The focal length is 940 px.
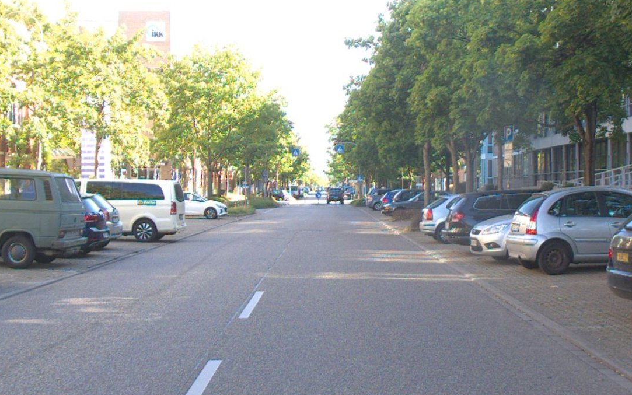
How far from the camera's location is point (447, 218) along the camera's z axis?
22896mm

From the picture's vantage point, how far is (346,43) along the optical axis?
46859 millimetres

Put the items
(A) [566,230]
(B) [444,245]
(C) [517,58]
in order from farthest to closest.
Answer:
(B) [444,245]
(C) [517,58]
(A) [566,230]

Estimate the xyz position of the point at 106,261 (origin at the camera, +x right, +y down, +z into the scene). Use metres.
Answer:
(-4.70, 1.37, 21.40)

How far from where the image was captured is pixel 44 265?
2009cm

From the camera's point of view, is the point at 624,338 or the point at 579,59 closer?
the point at 624,338

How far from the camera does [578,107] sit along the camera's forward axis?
35.6m

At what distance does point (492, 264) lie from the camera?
752 inches

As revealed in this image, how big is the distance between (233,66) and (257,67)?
1838 millimetres

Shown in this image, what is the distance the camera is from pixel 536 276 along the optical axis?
16276mm

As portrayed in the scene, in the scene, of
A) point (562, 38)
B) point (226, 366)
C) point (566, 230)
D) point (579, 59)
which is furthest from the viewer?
point (579, 59)

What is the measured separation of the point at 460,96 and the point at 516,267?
13013 mm

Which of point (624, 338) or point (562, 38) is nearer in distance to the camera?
point (624, 338)

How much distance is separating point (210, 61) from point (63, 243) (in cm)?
4284

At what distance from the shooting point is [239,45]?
190ft

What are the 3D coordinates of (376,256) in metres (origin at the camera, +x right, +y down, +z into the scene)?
(1.37, 1.27, 21.36)

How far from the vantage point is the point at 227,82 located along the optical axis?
189ft

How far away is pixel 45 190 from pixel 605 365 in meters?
13.7

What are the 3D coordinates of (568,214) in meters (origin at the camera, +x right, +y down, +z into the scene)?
(4.62, 0.30, 17.03)

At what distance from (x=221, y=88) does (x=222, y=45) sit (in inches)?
121

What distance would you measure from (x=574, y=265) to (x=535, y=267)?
74cm

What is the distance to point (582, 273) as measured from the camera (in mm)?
16236

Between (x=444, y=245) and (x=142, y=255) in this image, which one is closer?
(x=142, y=255)
